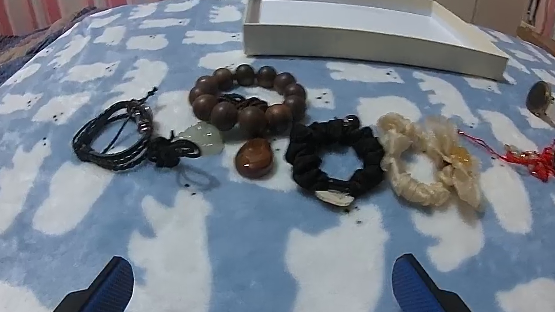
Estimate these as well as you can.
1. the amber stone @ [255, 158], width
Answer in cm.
2.5 cm
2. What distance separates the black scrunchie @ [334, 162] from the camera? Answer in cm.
20.1 cm
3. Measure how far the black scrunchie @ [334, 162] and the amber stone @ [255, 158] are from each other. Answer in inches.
2.0 in
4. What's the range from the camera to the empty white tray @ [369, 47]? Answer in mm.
300 mm
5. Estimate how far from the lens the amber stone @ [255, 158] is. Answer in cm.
19.2 cm
